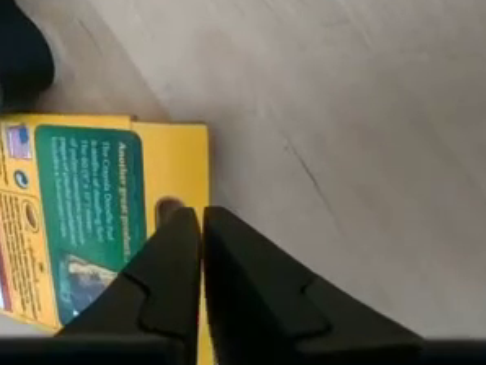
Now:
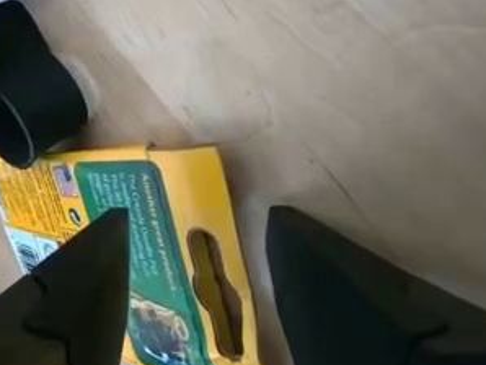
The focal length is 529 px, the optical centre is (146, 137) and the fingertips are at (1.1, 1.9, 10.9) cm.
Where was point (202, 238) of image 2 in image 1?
[169, 207]
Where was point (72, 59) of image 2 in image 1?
[45, 22]
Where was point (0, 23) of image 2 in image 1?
out of view
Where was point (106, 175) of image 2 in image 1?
[75, 140]
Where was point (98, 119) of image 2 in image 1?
[61, 85]
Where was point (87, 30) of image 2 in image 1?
out of view
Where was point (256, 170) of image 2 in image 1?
[232, 150]
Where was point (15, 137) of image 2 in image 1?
out of view
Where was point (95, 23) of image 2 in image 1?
out of view
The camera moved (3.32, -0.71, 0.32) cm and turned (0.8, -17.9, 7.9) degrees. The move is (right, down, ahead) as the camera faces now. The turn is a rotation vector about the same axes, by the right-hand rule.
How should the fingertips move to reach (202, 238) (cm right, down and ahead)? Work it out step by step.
Same point in image 1: (169, 207)
Lens distortion: small
Without the rotation = (169, 207) rotated by (-0.8, 17.9, -7.9) degrees = (353, 204)
Shift in x = 353 − 202 = 151 px
Pixels from centre = 353 − 146 = 207 px
Depth = (focal length × move right − pixels from centre × move ahead) ÷ shift = (529 × 3.32 − 207 × 0.32) ÷ 151 = (1756.28 − 66.24) ÷ 151 = 1690.04 ÷ 151 = 11.2 cm
Right of the camera = (x − centre x) × depth ÷ focal length = (202 − 146) × 11.2 ÷ 529 = 1.2 cm
Down from the camera = (y − centre y) × depth ÷ focal length = (238 − 137) × 11.2 ÷ 529 = 2.1 cm
Offset = (right, down, depth) − fingertips = (1.2, 2.1, 11.2) − (1.1, 1.9, 10.9) = (0.1, 0.2, 0.3) cm
Would closing now pinch that exact spot? yes
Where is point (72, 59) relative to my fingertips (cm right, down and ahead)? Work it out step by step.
Same point in image 1: (45, 22)
Lens distortion: small
Without the rotation = (45, 22) rotated by (-0.8, 17.9, -7.9) degrees = (197, 35)
Shift in x = 197 − 72 = 125 px
Pixels from centre = 197 − 146 = 51 px
Depth = (focal length × move right − pixels from centre × move ahead) ÷ shift = (529 × 3.32 − 51 × 0.32) ÷ 125 = (1756.28 − 16.32) ÷ 125 = 1739.96 ÷ 125 = 13.9 cm
Right of the camera = (x − centre x) × depth ÷ focal length = (72 − 146) × 13.9 ÷ 529 = -1.9 cm
Down from the camera = (y − centre y) × depth ÷ focal length = (59 − 137) × 13.9 ÷ 529 = -2.0 cm
Offset = (right, down, depth) − fingertips = (-1.9, -2.0, 13.9) − (1.1, 1.9, 10.9) = (-3.0, -3.9, 3.0) cm
Would closing now pinch that exact spot? no
